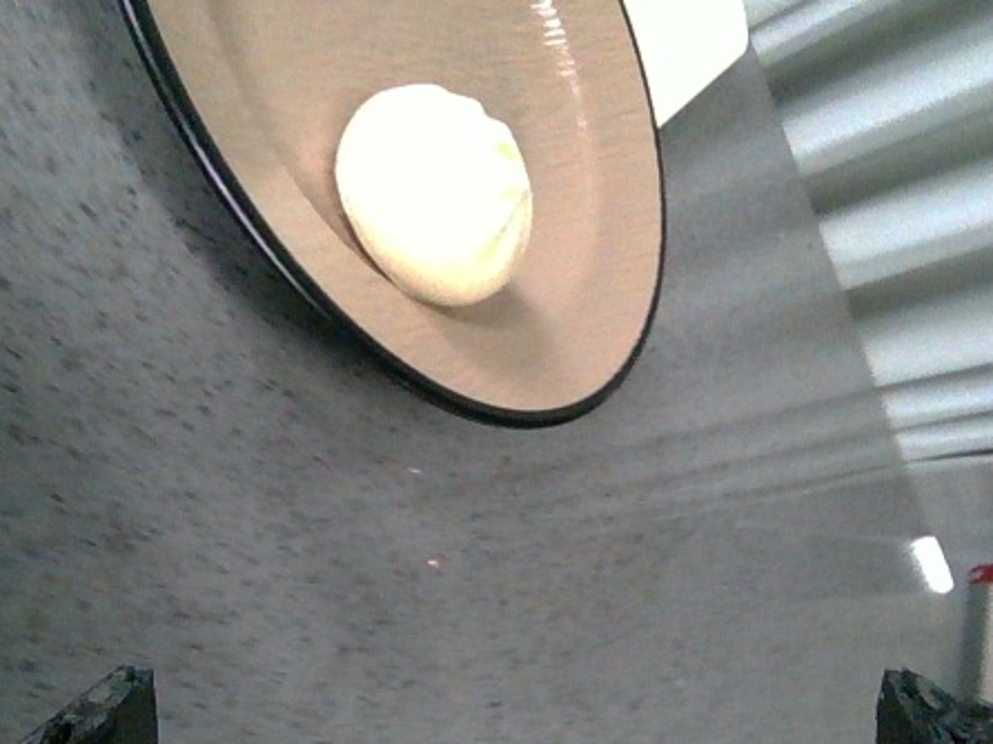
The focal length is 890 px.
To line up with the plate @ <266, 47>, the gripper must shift left.
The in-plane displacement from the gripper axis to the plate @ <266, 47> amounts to 2 in left and 2 in up.
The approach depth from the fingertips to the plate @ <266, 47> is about 7 in.
